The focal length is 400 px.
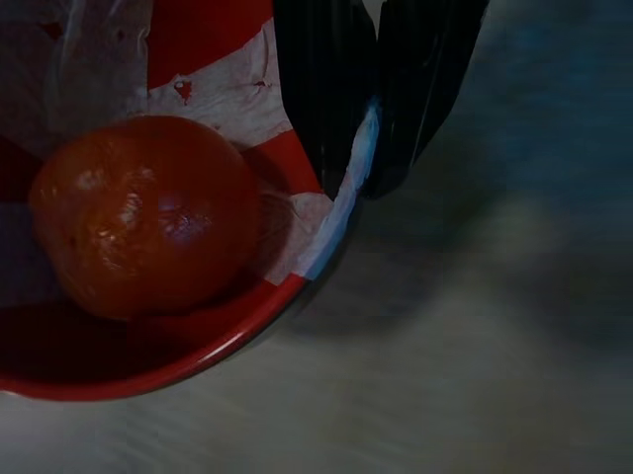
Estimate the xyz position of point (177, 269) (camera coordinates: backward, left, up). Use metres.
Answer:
(-0.104, 0.036, -0.010)

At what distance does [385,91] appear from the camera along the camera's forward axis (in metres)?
0.069

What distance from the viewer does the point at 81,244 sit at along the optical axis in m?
0.098

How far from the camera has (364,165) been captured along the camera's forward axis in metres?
0.073

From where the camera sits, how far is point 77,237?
99 mm

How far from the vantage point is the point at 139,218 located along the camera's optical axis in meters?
0.098

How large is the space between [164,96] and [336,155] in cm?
10.0

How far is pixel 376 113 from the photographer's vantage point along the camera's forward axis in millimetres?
72

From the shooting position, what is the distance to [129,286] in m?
0.097

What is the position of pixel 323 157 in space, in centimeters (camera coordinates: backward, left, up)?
(-7.6, -0.1, 1.4)

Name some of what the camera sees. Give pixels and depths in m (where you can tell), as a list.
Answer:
- tomato [144, 216]: 0.099 m
- red bowl [213, 359]

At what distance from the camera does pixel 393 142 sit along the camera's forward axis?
7.3cm
